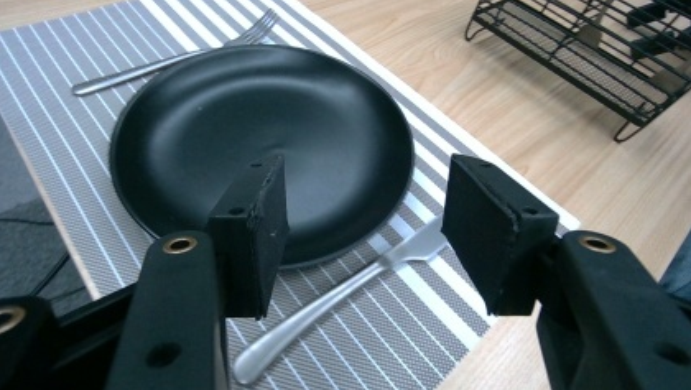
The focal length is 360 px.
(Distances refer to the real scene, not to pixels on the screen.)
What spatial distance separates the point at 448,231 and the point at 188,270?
0.246 ft

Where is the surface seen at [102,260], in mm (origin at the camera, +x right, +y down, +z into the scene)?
(-150, 41, 219)

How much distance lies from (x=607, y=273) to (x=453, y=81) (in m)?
0.338

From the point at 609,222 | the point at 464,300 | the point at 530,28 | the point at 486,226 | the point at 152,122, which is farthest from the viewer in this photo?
the point at 530,28

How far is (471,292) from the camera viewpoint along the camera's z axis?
23.8cm

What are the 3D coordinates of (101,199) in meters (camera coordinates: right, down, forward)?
(-0.167, 0.003, 0.242)

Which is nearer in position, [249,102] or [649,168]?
[249,102]

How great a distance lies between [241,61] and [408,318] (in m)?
0.248

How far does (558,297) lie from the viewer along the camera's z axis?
71mm

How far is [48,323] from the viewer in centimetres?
5.7

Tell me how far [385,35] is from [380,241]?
25.9 centimetres

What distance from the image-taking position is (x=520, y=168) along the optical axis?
12.25 inches

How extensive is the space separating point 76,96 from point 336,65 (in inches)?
8.55

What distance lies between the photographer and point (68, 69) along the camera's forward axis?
30.8 cm

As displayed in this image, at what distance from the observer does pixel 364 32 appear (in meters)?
0.399

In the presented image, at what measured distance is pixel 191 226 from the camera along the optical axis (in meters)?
0.229

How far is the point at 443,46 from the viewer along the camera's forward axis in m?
0.402

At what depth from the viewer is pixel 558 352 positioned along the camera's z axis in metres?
0.068

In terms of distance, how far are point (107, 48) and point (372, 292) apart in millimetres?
327

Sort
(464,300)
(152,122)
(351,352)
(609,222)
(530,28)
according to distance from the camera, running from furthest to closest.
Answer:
1. (530,28)
2. (609,222)
3. (152,122)
4. (464,300)
5. (351,352)

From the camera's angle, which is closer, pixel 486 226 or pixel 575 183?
pixel 486 226

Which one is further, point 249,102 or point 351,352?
point 249,102

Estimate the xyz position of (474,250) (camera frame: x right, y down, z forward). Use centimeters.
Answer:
(3.4, 1.5, 9.3)
